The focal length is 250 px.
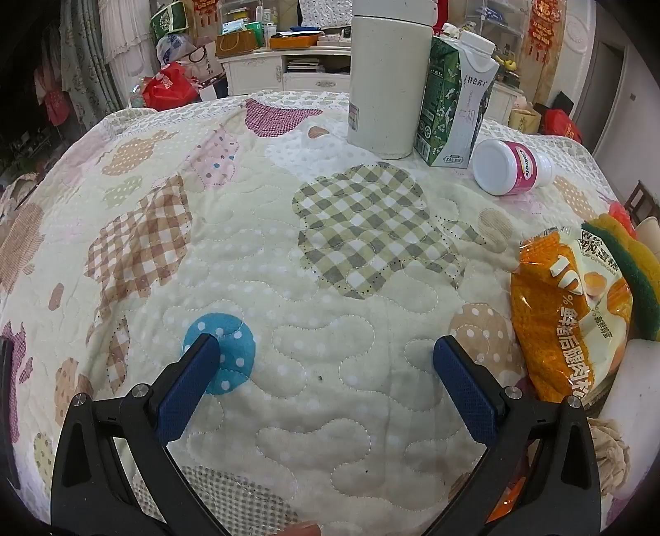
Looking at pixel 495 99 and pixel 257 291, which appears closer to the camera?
pixel 257 291

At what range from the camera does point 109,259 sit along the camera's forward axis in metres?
0.13

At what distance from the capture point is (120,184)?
189 millimetres

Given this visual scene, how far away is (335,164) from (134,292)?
16.8cm

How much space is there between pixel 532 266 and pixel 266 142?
22.7 centimetres

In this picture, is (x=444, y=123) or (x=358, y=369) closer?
(x=358, y=369)

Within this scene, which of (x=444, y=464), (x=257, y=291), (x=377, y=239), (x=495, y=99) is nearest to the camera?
(x=444, y=464)

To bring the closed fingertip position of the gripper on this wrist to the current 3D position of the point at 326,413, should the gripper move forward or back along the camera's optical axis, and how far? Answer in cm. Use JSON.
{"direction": "back", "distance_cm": 4.0}

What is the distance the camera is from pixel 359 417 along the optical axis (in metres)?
0.09

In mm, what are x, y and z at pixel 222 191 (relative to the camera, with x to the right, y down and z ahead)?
(-75, -57, 169)

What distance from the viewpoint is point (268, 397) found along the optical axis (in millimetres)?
94

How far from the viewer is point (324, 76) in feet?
4.16

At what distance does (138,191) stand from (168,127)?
0.17m

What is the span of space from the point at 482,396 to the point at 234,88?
1964mm

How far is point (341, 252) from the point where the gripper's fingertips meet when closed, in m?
0.04

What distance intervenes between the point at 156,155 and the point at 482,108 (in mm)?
326

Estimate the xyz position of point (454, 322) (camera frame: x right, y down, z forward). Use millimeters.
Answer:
(64, 26, 113)

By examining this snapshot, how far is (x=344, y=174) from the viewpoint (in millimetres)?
179

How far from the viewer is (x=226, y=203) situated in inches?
6.31

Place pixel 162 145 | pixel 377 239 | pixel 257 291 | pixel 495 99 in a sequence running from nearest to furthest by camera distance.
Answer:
pixel 257 291, pixel 377 239, pixel 162 145, pixel 495 99

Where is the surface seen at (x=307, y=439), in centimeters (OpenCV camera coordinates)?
(-0.7, 6.7, 8.4)

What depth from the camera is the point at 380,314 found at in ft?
0.38

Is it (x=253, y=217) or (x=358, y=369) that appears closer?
(x=358, y=369)

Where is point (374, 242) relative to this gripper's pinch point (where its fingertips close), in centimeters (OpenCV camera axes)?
(2.8, -5.0, 1.1)

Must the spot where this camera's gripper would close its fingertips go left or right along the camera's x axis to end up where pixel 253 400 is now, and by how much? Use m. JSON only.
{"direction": "left", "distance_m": 0.029}

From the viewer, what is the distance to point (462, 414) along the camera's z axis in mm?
72

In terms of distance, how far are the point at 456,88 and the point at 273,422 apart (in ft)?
0.80
